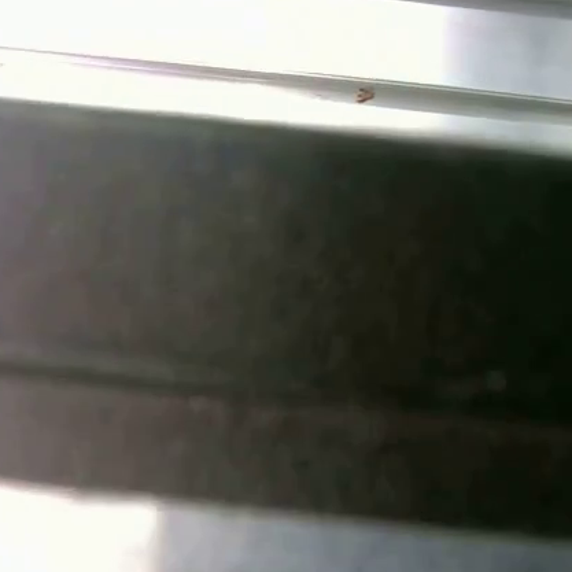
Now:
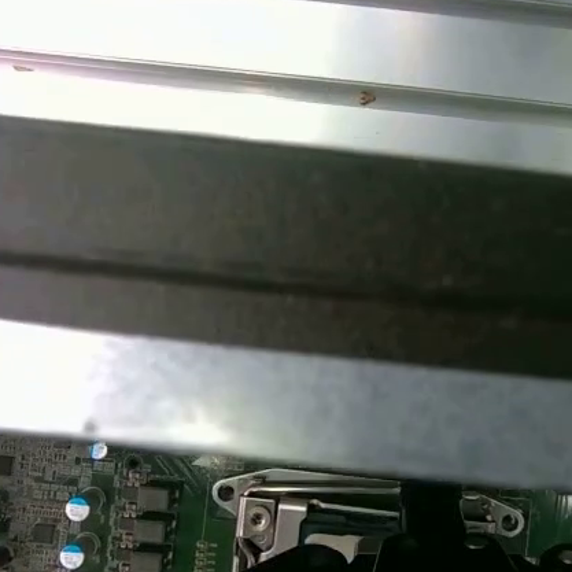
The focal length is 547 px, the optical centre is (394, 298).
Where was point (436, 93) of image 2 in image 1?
[439, 90]
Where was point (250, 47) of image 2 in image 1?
[238, 39]
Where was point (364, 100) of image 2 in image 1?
[361, 98]
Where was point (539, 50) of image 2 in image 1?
[550, 43]
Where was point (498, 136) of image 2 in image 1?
[505, 136]
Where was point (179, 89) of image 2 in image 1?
[161, 85]
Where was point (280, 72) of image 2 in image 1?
[271, 66]
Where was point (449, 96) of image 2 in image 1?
[452, 93]
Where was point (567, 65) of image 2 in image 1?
out of view
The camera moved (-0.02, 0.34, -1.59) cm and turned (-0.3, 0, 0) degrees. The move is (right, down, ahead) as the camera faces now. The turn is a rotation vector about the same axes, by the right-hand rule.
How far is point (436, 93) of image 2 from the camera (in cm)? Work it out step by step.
Same point in image 1: (439, 90)
Lens distortion: small
Corrected for the turn = (439, 90) rotated by (0.3, 0, 0) degrees = (439, 87)
Parallax in y = 87 − 93 = -6 px, too small to triangulate
Estimated depth ≈ 21.5 cm
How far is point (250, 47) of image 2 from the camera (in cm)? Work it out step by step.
Same point in image 1: (238, 39)
Lens distortion: small
Corrected for the turn = (238, 39) rotated by (0.3, 0, 0) degrees = (238, 35)
Parallax in x = 238 − 250 = -12 px
Pixels from centre = 238 − 394 = -156 px
Depth = (focal length × move right − pixels from centre × move ahead) / parallax = (547 × (-0.02) − (-156) × (-1.59)) / (-12) = (-10.94 − 248.04) / (-12) = -258.98 / (-12) = 21.6 cm
